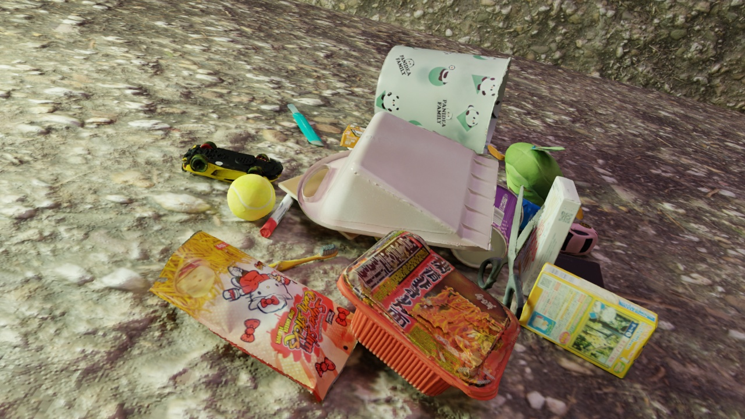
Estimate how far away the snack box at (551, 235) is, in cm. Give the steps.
Edges: (574, 183), (522, 289)
True size across the view: about 16.5 cm
Apparent size = sqrt((574 - 522)^2 + (289 - 183)^2) = 118 px
Focal length: about 530 px
Distance from the camera = focal length * true size / apparent size = 530 * 16.5 / 118 = 74.1 cm
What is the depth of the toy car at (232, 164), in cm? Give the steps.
Edges: (184, 153), (280, 175)
True size across the view: about 15.3 cm
Apparent size = sqrt((280 - 184)^2 + (175 - 153)^2) = 98 px
Distance from the camera = focal length * true size / apparent size = 530 * 15.3 / 98 = 82.7 cm
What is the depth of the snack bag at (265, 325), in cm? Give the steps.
Edges: (183, 242), (353, 350)
True size across the view: about 21.0 cm
Apparent size = sqrt((353 - 183)^2 + (350 - 242)^2) = 201 px
Distance from the camera = focal length * true size / apparent size = 530 * 21.0 / 201 = 55.4 cm
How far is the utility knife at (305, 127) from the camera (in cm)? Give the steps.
Edges: (288, 104), (318, 146)
True size across the view: about 10.8 cm
Apparent size = sqrt((318 - 288)^2 + (146 - 104)^2) = 52 px
Distance from the camera = focal length * true size / apparent size = 530 * 10.8 / 52 = 110.1 cm
